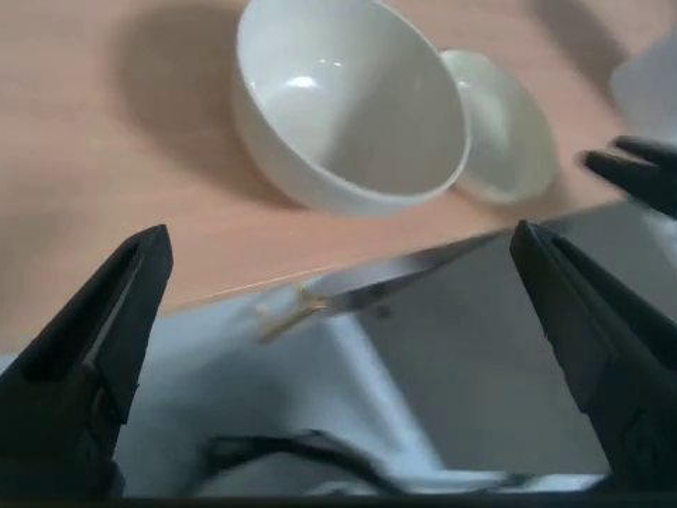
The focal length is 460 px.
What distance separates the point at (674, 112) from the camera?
Its depth is about 50.7 cm.
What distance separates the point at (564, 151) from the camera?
Its depth is about 45.6 cm.
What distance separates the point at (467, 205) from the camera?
Its depth is about 34.2 cm.
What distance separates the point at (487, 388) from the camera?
Its depth is about 79.9 cm.
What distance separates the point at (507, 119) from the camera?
Its depth is about 41.5 cm.
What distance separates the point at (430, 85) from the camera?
Its depth is about 29.5 cm.
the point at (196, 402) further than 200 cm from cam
No
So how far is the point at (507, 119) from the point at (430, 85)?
Roughly 15.1 cm in a straight line.
